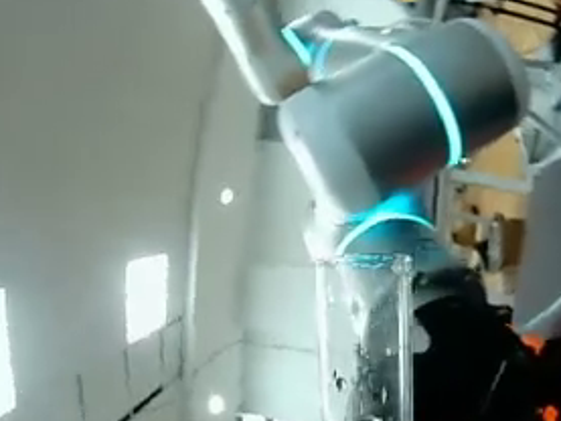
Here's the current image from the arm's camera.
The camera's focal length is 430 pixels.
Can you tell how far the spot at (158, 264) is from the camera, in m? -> 3.384m.
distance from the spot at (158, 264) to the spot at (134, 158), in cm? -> 90.7cm.
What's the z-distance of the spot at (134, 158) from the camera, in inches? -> 116.0in.
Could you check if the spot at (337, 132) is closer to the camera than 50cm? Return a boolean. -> True
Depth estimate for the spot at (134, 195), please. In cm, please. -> 300.1cm.
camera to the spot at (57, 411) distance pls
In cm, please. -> 207.7cm.
